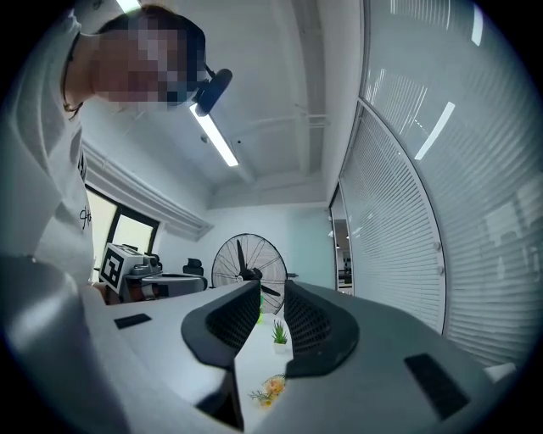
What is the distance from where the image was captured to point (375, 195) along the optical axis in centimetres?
85.2

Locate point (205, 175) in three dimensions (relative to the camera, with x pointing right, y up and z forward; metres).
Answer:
(-1.863, 1.161, 3.217)

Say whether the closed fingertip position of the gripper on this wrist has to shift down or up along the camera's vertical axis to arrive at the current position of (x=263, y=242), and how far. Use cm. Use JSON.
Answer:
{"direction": "down", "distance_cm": 15.1}

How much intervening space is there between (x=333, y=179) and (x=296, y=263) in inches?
65.33

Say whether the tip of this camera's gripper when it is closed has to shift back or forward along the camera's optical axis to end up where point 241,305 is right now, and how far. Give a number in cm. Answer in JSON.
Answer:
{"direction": "back", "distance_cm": 2.9}

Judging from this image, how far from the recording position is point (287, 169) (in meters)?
3.25

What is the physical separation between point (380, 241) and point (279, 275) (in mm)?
816

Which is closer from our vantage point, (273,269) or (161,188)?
(273,269)

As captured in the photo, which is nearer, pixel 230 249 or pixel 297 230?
pixel 230 249

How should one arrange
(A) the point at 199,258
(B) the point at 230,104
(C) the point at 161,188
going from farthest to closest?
1. (A) the point at 199,258
2. (C) the point at 161,188
3. (B) the point at 230,104

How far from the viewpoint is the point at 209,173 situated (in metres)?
3.13

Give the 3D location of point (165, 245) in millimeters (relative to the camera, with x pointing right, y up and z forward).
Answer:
(-2252, -581, 2202)

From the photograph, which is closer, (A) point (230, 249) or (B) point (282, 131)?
(A) point (230, 249)

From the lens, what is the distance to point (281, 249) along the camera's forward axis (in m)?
2.49

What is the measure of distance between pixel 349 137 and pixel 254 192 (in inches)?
98.87

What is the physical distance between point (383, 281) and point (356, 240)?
0.59 m

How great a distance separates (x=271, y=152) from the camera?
8.902ft

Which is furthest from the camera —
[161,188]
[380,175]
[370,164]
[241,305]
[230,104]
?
[161,188]

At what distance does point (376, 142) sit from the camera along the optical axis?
72.2cm

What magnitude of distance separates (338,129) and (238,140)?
189.4 centimetres

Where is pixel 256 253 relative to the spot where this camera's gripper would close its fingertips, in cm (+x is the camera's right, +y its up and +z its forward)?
(-13.6, -25.3, 97.5)

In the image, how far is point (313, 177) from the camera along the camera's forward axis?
3110 millimetres

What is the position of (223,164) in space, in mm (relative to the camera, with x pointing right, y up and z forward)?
(-1228, 1314, 2929)

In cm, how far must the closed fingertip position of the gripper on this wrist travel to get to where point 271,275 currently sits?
95.0

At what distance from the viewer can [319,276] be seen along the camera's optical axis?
2.14 metres

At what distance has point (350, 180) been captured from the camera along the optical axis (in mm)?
1343

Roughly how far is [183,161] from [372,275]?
3.93m
